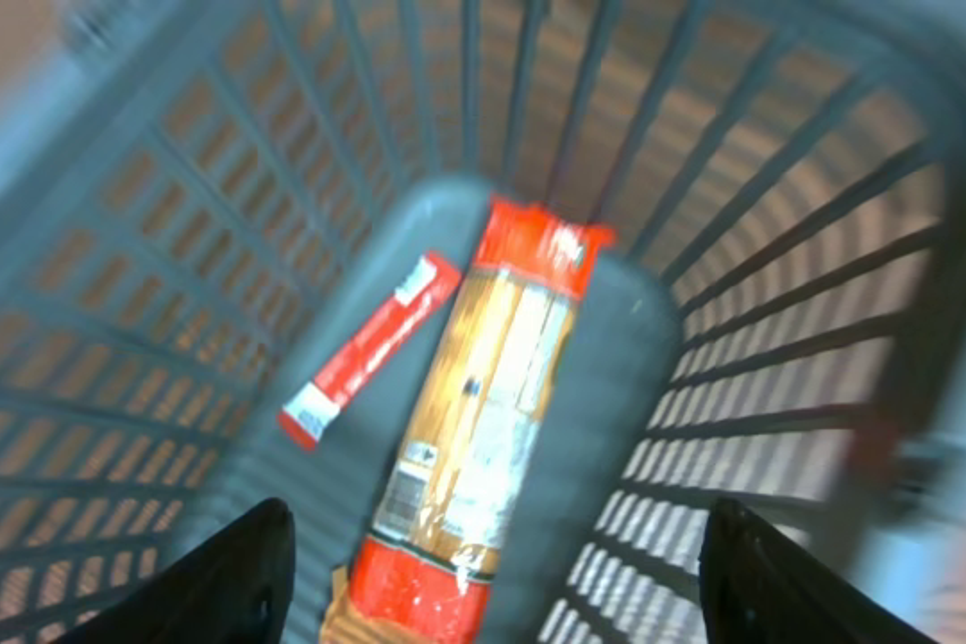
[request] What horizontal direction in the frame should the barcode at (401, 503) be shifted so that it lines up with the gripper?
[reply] right
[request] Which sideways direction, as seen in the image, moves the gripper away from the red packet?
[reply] right
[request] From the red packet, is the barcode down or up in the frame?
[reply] down
